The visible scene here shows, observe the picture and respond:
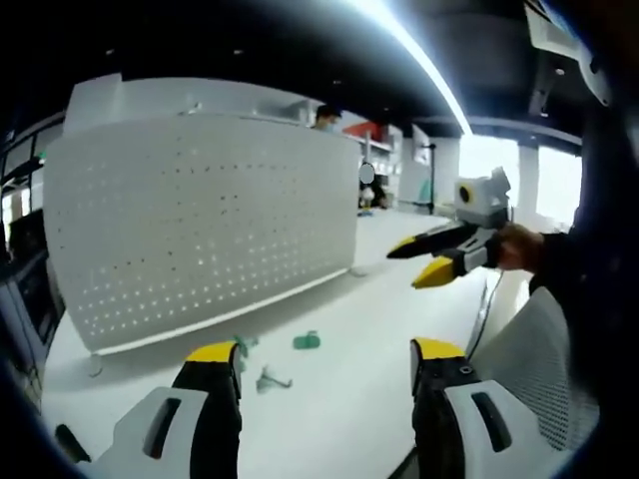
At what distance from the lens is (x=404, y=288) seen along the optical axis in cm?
50.5

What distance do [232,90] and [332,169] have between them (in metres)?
2.87

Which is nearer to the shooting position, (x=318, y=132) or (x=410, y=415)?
(x=410, y=415)

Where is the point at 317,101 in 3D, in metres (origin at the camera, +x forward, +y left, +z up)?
(3.066, 0.093, 2.454)

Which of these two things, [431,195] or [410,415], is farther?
[431,195]

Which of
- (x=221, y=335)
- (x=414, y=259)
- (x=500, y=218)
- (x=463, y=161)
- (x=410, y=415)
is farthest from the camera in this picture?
(x=463, y=161)

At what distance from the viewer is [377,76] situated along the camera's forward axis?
2541 millimetres

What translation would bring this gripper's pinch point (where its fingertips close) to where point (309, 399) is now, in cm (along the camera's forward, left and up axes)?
(9.3, 1.5, -14.8)

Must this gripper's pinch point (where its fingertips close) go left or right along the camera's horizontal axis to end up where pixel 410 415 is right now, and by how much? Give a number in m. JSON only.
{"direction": "right", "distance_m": 0.111}

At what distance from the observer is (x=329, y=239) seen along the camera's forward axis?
1.757 ft

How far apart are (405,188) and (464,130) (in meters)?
2.19

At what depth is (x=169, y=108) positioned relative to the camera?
1713 millimetres

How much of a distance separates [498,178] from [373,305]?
1.145 ft

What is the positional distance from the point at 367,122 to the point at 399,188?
1750 mm

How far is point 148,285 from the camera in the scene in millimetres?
254

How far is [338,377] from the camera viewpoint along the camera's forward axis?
25.6 centimetres

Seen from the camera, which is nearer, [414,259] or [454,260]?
[454,260]

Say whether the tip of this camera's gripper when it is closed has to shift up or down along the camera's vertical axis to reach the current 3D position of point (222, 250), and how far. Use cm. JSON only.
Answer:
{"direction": "up", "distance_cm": 3.8}

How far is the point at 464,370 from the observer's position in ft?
0.21

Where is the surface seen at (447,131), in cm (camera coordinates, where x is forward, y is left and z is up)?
(407.4, -312.3, 280.9)

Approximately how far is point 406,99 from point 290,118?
7.899ft

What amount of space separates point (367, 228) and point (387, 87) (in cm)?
325.8

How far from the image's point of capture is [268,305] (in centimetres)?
43.0

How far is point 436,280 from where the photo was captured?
201 mm

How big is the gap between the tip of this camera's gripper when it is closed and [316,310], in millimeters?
309

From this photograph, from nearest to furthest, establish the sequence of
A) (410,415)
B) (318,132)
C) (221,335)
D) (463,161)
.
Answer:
(410,415)
(221,335)
(318,132)
(463,161)

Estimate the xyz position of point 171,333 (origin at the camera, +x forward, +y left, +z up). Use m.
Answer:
(0.292, 0.278, -0.165)
